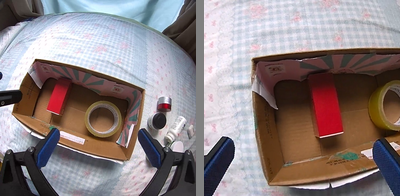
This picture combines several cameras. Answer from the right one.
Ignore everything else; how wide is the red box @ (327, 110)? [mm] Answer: 44mm.
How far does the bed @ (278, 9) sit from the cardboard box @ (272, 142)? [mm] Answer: 279mm.
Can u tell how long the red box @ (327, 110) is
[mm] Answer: 104mm.
